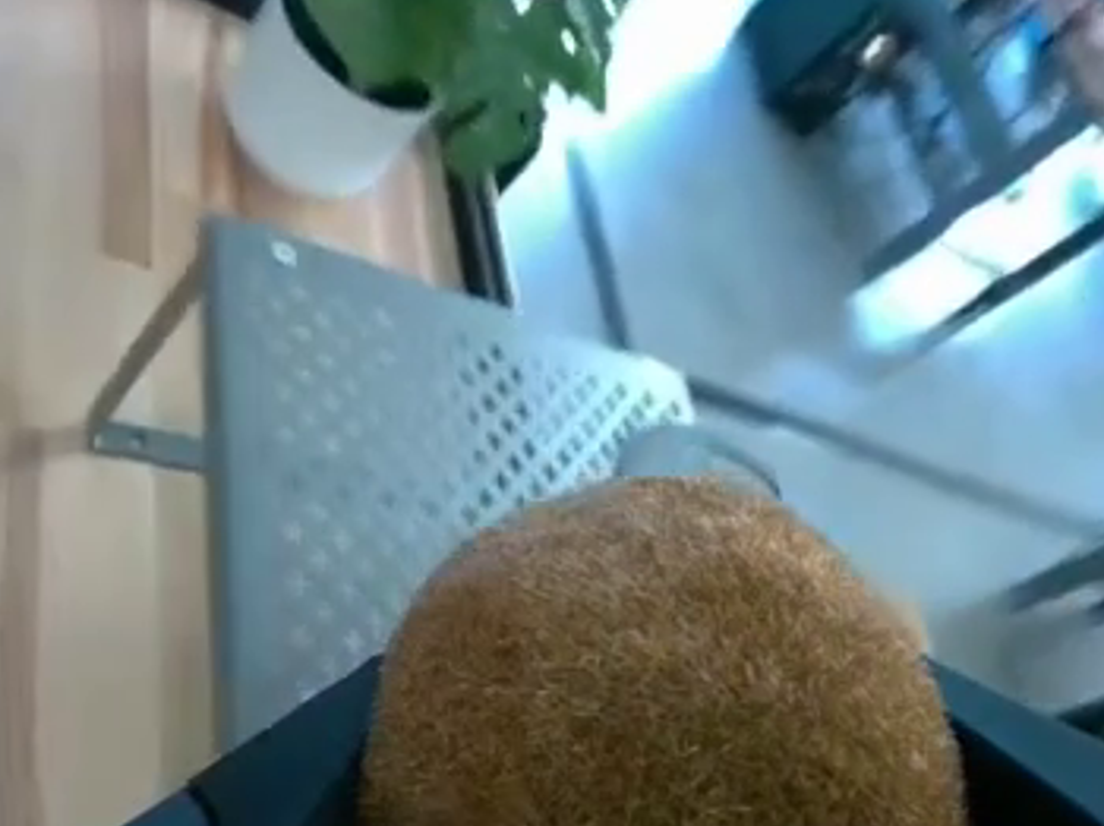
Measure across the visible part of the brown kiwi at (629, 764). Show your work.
Real size ~ 4.7 cm
Opposite edges: (364, 764), (960, 764)
Apparent size = 960 - 364 = 596 px
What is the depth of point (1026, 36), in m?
3.099
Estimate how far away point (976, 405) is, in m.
3.247
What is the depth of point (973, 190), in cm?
311.5
